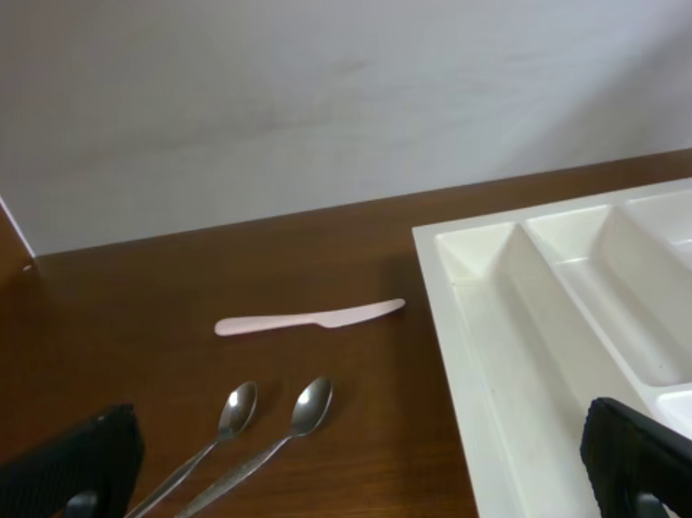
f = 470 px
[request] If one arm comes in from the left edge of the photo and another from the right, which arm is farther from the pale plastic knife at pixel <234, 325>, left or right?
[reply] right
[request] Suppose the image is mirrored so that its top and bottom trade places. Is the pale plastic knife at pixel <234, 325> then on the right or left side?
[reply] left
